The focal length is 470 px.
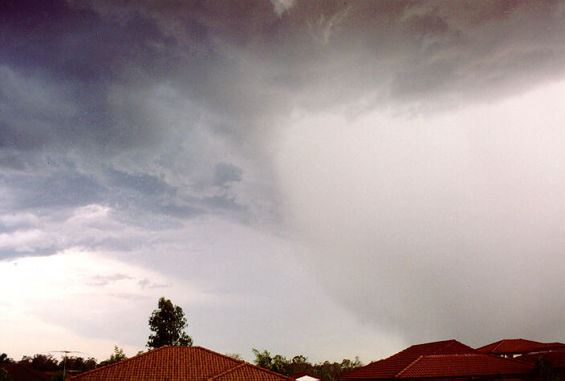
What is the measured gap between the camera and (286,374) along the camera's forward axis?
2694 inches

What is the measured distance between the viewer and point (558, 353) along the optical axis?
49.0 m

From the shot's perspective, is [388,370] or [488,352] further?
[488,352]

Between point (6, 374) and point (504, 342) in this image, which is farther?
point (504, 342)

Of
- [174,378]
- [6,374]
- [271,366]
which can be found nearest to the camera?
[174,378]

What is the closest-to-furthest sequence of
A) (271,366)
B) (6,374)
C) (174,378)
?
(174,378) → (6,374) → (271,366)

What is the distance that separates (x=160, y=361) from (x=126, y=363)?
330 cm

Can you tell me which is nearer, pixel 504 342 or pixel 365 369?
pixel 365 369

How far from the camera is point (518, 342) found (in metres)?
73.2

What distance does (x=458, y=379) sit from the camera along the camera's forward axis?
42438 mm

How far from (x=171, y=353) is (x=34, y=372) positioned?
4377 centimetres

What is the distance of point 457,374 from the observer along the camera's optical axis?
43.2m

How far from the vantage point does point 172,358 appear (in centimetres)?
4609

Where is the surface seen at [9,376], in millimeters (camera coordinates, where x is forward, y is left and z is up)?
(54875, 32188, -21931)

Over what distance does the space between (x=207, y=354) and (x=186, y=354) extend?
7.42 feet

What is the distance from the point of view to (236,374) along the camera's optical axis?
144ft

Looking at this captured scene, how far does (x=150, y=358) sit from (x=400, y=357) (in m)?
28.1

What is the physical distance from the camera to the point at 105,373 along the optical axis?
43500mm

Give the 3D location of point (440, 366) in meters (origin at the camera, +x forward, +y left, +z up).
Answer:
(45.53, -15.41, -17.18)

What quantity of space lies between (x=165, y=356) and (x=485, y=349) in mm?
52851

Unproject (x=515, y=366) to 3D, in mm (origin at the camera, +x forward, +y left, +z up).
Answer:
(45031, -22535, -16989)

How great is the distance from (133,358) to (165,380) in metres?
5.08

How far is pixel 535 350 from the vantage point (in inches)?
2601
